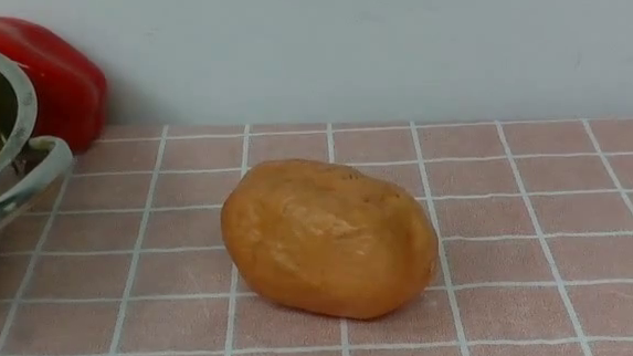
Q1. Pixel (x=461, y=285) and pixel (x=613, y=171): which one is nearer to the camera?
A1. pixel (x=461, y=285)

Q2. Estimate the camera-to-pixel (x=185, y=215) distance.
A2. ~18.1 inches

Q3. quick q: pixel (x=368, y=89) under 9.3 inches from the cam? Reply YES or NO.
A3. NO

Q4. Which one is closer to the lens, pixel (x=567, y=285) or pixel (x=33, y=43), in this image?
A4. pixel (x=567, y=285)

